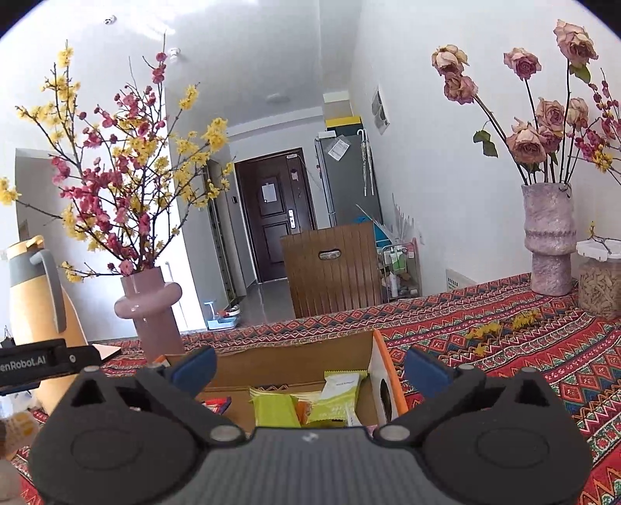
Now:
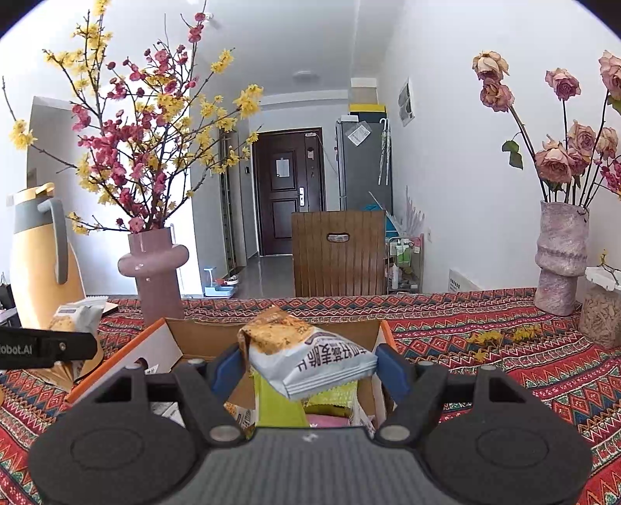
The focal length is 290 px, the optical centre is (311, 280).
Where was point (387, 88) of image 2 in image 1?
[359, 99]
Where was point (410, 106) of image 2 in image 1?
[383, 113]
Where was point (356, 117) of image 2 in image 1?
[333, 132]
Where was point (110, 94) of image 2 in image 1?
[86, 143]
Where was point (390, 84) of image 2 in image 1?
[361, 94]
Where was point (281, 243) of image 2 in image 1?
[277, 267]
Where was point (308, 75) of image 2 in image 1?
[281, 97]
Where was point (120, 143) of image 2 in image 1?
[101, 190]
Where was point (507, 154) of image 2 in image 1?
[480, 144]
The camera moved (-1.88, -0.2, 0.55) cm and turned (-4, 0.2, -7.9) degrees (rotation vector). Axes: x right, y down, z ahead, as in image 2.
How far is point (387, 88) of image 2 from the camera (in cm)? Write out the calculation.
Same point in image 1: (359, 99)
Lens distortion: too large to triangulate
Depth ≈ 246.5 cm
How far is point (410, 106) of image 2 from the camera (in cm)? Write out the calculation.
Same point in image 1: (383, 113)
Lens distortion: too large to triangulate
Depth ≈ 181.7 cm
